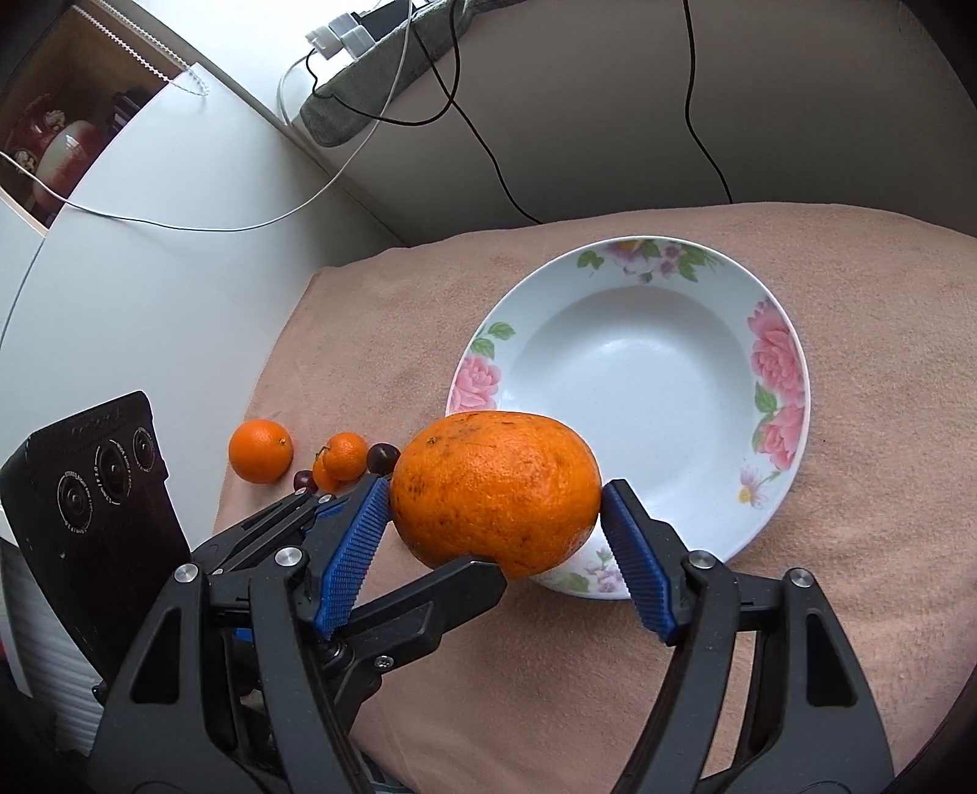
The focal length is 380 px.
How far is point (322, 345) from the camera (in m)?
0.39
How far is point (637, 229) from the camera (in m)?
0.23
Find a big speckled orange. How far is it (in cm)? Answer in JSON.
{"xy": [507, 486], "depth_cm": 10.7}
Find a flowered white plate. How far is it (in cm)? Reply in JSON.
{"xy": [653, 346], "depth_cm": 18.6}
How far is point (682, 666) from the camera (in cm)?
4.5
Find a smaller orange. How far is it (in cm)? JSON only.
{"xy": [344, 453], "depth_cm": 25.8}
